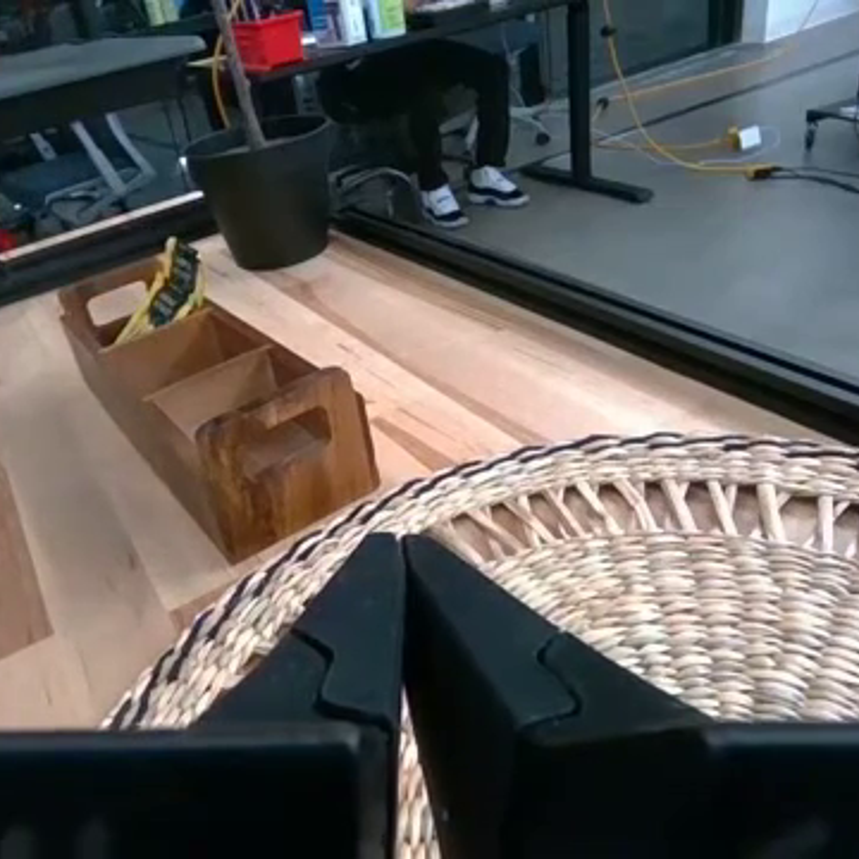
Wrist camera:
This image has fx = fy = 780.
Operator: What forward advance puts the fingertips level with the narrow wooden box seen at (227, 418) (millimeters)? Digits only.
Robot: 194
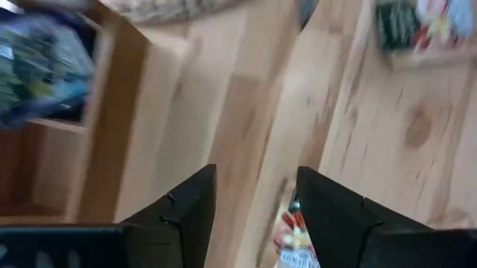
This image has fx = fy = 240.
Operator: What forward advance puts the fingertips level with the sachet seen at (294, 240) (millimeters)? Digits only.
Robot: 51
